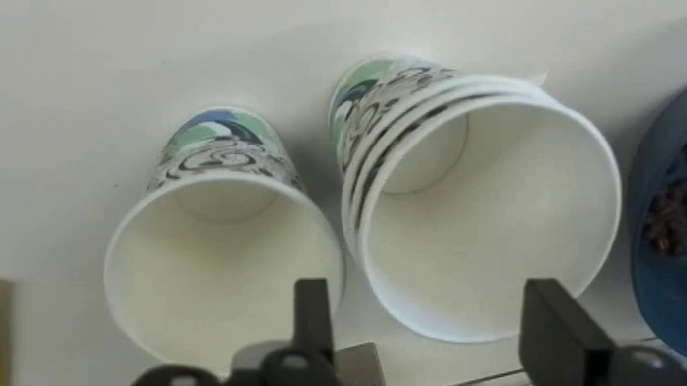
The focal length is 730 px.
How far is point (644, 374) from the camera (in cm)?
12.2
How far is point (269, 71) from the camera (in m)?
0.347
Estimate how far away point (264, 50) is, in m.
0.342
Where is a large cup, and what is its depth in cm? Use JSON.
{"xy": [458, 147], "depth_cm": 34.3}
